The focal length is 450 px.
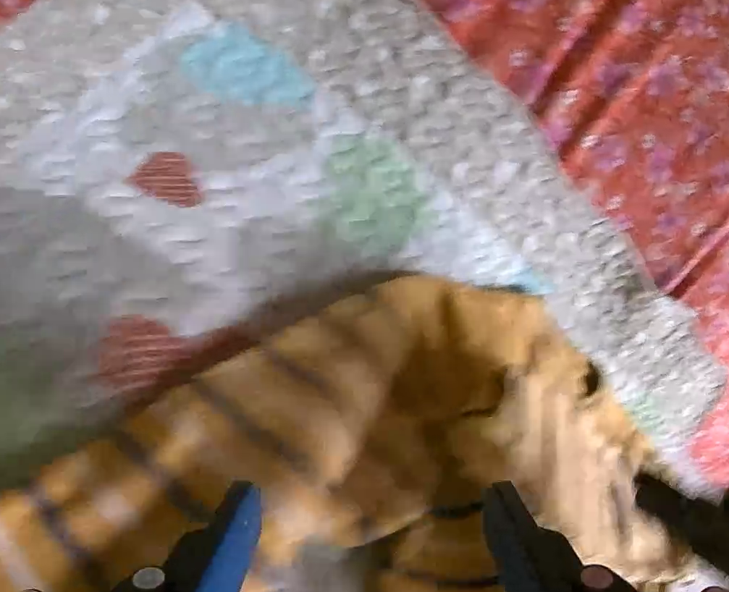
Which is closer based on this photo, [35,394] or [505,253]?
[35,394]

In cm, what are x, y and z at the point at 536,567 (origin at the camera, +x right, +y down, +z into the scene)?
(3.3, 5.1, 6.9)

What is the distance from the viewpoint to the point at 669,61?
0.286 metres

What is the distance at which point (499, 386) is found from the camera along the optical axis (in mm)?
270

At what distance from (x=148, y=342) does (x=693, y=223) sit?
452 mm

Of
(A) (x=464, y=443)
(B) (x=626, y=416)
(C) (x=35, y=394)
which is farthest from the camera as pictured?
(B) (x=626, y=416)

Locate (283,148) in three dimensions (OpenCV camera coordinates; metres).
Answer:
(-0.053, -0.100, 0.283)

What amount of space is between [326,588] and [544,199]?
0.323 m

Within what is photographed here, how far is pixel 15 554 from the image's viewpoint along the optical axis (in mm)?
86

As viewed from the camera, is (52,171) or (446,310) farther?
(446,310)

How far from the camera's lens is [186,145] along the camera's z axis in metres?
0.247

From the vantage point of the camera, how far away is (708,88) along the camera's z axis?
0.938 ft

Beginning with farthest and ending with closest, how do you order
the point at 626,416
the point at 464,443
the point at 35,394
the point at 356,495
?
1. the point at 626,416
2. the point at 464,443
3. the point at 356,495
4. the point at 35,394

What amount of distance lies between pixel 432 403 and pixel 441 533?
2.93 inches

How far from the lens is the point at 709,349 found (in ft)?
1.353

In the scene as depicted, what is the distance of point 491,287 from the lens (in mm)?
350

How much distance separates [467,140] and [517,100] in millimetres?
56

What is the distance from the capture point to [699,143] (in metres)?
0.307

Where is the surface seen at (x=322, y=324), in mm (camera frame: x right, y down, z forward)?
(-21, 14, 226)

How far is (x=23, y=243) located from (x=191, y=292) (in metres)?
0.088

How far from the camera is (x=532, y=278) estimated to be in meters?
0.369

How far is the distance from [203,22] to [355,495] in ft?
1.011
